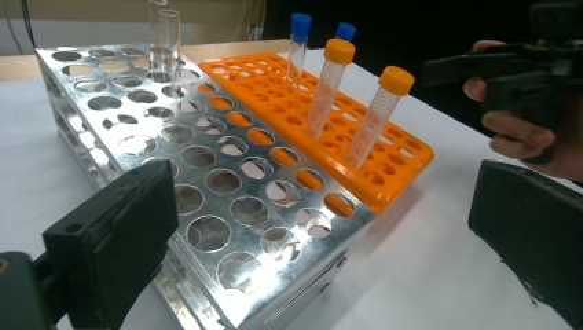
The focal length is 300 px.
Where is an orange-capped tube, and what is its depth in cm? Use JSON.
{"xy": [338, 51], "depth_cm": 20.8}
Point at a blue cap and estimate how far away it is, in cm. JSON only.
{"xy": [345, 32], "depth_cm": 27.7}
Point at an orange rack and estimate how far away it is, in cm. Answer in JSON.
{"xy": [249, 74], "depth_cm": 33.7}
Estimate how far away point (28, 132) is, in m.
0.250
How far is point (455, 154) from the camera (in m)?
0.416
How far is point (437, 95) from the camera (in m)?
1.069
